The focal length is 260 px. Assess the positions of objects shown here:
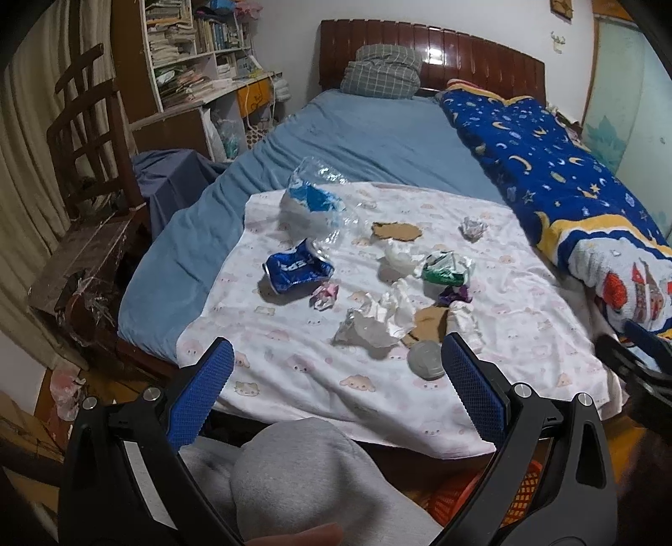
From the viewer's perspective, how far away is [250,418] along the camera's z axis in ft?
0.86

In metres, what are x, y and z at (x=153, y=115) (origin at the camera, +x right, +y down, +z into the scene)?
(-0.863, -0.732, 0.831)

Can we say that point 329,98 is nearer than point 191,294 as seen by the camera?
No

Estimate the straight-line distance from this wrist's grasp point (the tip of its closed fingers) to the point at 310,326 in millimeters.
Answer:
208

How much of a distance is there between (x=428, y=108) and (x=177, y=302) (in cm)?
147.5

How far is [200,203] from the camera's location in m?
0.55

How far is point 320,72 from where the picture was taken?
4.819 ft

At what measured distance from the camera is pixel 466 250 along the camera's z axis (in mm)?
427

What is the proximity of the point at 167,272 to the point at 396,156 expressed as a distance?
67.0 centimetres

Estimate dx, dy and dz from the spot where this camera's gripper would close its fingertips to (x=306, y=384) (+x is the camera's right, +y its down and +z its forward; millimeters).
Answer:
(-33, 92, 136)

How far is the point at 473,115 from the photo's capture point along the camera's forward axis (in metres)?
0.88

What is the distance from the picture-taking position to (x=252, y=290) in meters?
0.38

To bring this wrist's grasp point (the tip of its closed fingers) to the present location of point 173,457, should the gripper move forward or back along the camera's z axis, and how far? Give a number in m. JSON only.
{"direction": "back", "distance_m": 0.089}

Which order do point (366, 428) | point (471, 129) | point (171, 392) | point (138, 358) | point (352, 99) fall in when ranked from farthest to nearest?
point (352, 99)
point (471, 129)
point (138, 358)
point (366, 428)
point (171, 392)

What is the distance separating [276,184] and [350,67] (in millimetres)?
1225

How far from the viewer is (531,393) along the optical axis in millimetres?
59

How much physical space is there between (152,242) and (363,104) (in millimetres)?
1150

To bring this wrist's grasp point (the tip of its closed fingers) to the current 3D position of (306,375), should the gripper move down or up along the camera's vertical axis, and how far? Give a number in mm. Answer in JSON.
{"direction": "down", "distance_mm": 82}

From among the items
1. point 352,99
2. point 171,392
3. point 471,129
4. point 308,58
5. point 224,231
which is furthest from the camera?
point 308,58

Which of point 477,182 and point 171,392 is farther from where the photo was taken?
point 477,182

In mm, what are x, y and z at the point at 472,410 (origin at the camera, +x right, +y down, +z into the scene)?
(51, 52, 76)

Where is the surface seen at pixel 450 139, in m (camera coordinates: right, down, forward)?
(0.452, -0.515, 0.855)

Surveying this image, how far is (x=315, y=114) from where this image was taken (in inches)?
39.71

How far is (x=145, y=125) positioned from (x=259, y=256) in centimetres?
113.9

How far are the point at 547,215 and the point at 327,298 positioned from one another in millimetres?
491

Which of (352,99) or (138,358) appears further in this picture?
(352,99)

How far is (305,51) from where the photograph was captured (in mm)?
1429
